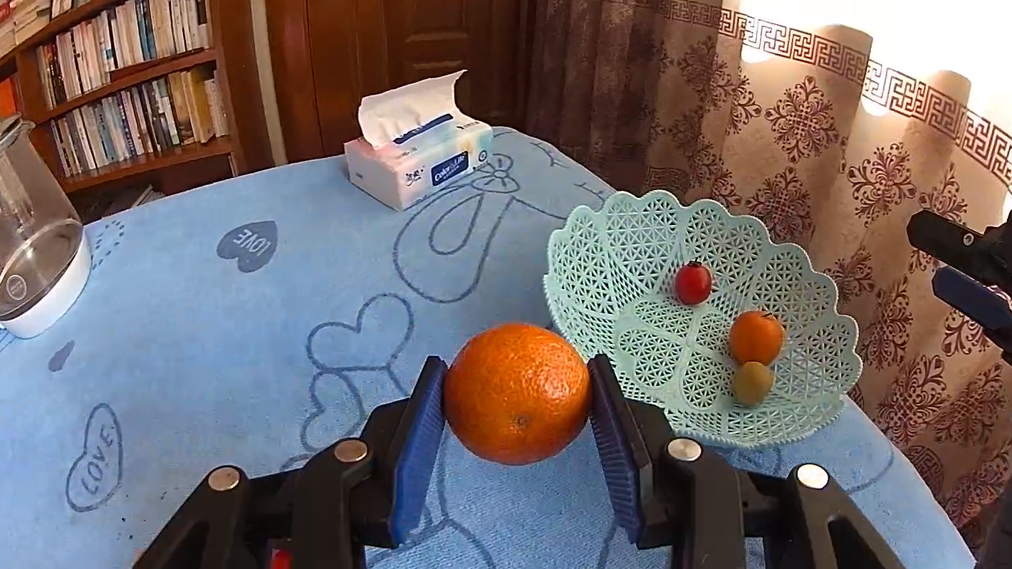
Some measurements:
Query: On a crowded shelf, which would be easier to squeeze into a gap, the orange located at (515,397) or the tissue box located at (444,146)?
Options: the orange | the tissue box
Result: the orange
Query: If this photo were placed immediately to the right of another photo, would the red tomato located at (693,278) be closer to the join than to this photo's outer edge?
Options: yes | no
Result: no
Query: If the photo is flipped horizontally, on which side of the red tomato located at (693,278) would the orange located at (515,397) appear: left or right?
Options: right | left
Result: right
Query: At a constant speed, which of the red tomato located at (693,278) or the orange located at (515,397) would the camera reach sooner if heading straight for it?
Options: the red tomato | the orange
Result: the orange
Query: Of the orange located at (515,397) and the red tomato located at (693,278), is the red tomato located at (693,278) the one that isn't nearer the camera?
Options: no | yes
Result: yes
